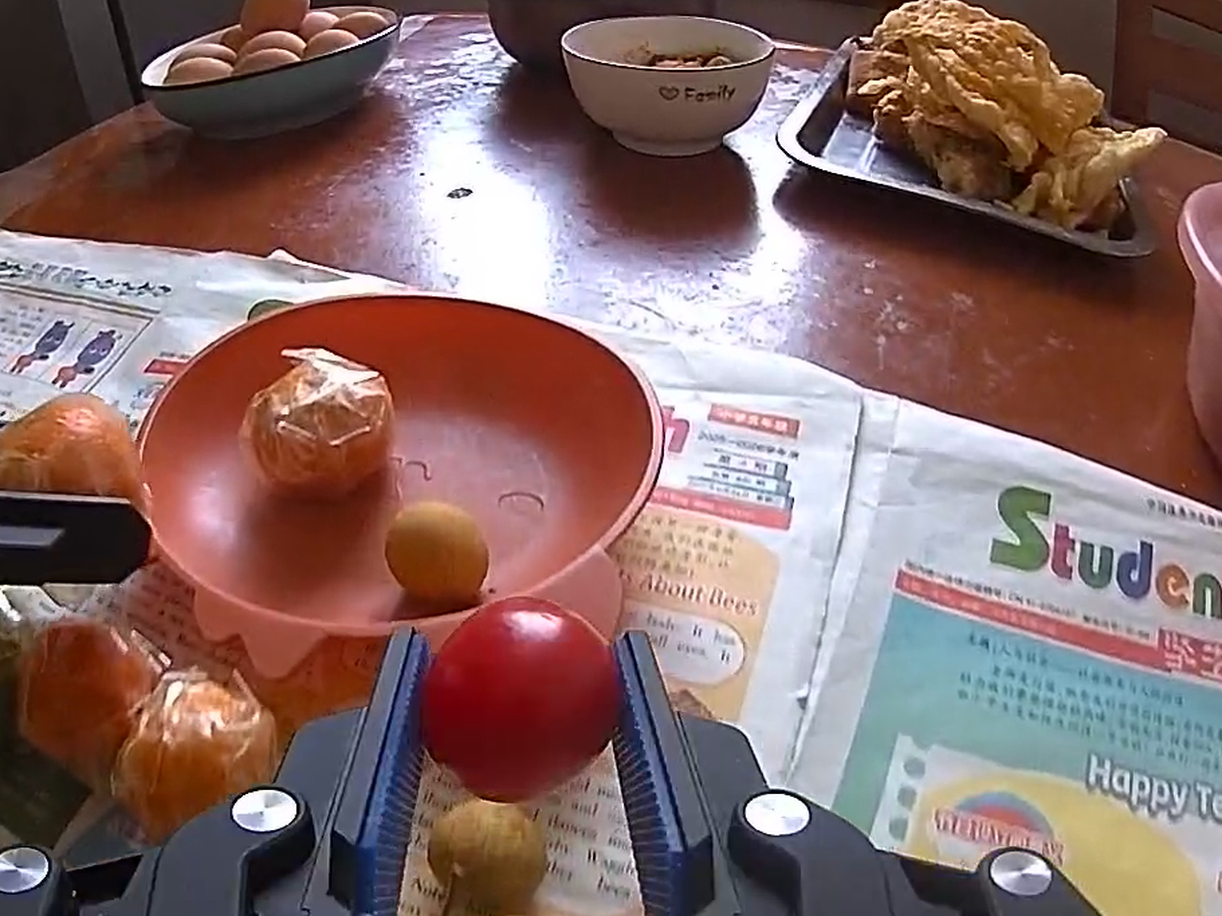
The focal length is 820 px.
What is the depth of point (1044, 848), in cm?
14.7
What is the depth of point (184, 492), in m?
0.234
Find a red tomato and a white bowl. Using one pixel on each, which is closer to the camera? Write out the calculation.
Red tomato: at (523, 704), depth ≈ 10.5 cm
White bowl: at (664, 110), depth ≈ 37.7 cm
Comparison: 10.5 < 37.7
Answer: red tomato
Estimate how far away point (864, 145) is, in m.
0.419
